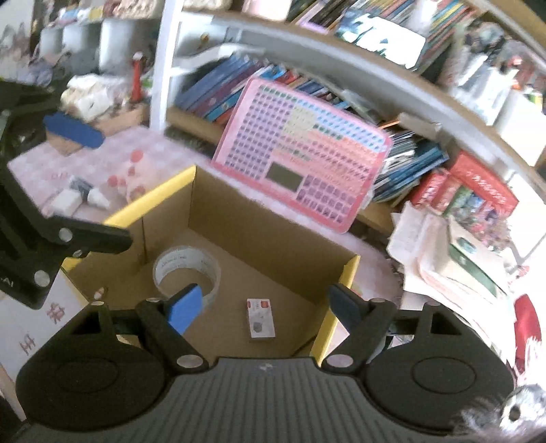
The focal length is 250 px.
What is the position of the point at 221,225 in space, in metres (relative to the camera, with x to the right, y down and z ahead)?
(-0.060, -0.003, 0.353)

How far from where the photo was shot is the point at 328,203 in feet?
1.567

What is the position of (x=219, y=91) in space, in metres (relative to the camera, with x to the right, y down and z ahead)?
(-0.108, -0.329, 0.550)

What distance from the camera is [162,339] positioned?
6.2 cm

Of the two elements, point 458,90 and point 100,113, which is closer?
point 458,90

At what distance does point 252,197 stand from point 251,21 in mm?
354

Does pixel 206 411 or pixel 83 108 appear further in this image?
pixel 83 108

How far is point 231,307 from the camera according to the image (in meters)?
0.318

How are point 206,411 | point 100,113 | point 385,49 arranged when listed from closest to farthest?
point 206,411, point 385,49, point 100,113

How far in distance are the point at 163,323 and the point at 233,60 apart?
59.3cm

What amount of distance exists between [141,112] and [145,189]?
1.256 feet

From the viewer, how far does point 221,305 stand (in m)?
0.317

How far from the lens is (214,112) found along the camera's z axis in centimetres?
58.5

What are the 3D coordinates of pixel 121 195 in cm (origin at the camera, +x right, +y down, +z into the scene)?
(-23.2, -5.3, 36.9)

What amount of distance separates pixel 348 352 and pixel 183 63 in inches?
25.09

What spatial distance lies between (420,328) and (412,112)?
0.623 meters

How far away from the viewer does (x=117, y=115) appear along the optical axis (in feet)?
1.723

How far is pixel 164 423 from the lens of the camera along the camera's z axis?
0.114ft

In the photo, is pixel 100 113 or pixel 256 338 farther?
pixel 100 113

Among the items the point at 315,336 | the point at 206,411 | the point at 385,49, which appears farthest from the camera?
the point at 385,49

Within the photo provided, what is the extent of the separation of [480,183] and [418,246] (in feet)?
0.817

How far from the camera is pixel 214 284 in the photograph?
0.969 feet

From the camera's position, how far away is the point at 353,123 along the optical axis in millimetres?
430
